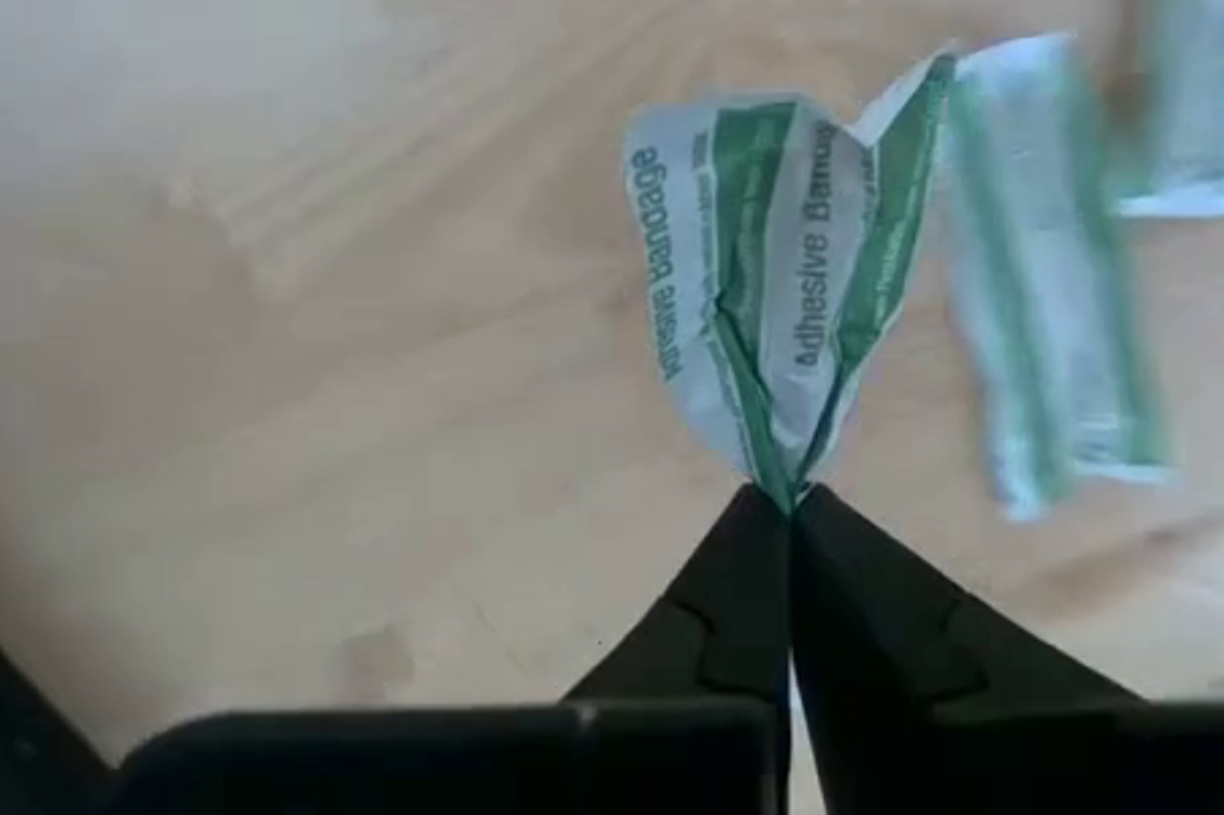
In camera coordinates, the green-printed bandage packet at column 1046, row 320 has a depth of 151 mm.
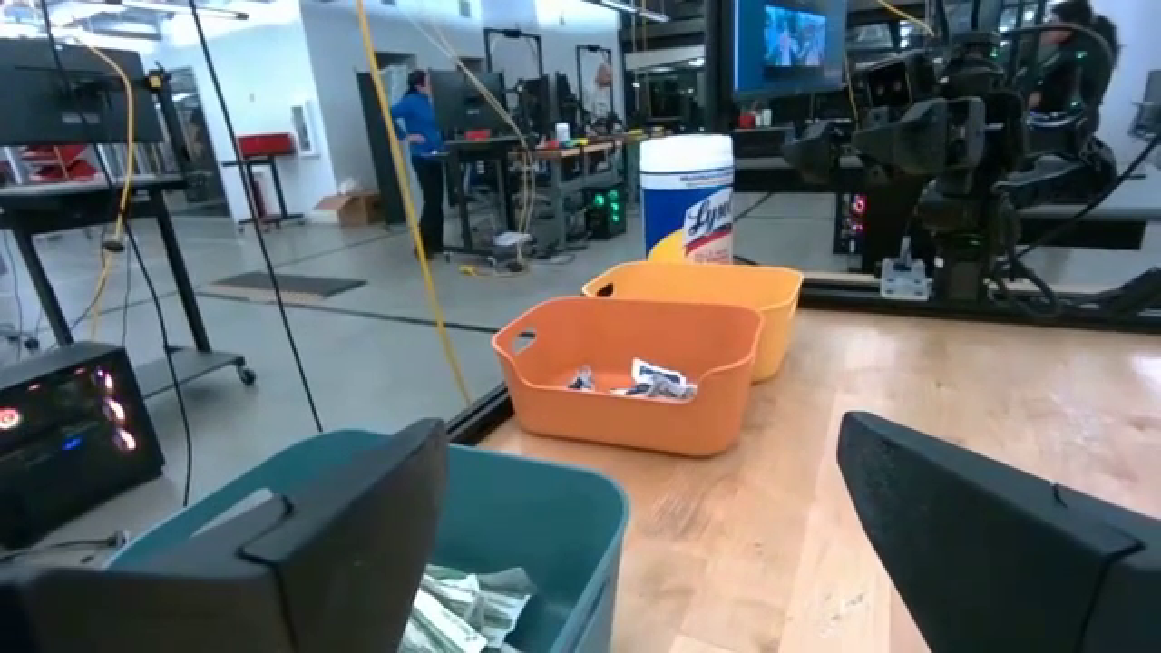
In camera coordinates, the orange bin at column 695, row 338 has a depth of 537 mm.
